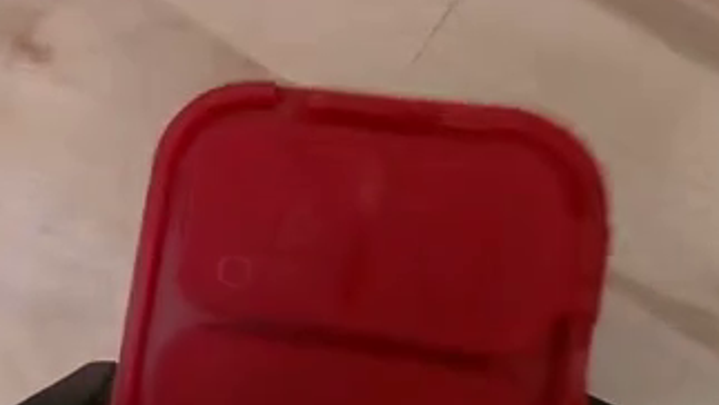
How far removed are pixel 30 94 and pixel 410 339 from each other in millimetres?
124

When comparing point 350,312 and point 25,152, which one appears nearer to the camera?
point 350,312

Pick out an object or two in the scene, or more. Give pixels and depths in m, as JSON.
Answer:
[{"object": "red packet", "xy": [352, 377], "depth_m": 0.077}]

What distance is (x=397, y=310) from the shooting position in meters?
0.078

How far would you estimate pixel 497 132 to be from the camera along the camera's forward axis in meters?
0.081

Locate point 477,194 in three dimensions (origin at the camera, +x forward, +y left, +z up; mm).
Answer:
(80, -12, 1)

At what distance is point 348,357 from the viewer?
7.7cm

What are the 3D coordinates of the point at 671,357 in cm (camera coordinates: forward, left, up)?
(14.8, -6.0, -3.0)

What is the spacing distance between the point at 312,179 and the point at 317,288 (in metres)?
0.012

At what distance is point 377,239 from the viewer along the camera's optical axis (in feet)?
0.258

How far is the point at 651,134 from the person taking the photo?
0.513 feet

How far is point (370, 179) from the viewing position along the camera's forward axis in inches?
3.12

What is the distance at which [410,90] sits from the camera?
6.28 inches

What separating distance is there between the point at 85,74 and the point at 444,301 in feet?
0.387

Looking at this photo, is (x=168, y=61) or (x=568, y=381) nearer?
(x=568, y=381)

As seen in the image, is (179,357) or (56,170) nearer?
(179,357)

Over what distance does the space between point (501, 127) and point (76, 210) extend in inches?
4.31

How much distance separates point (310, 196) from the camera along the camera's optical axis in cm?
7.9
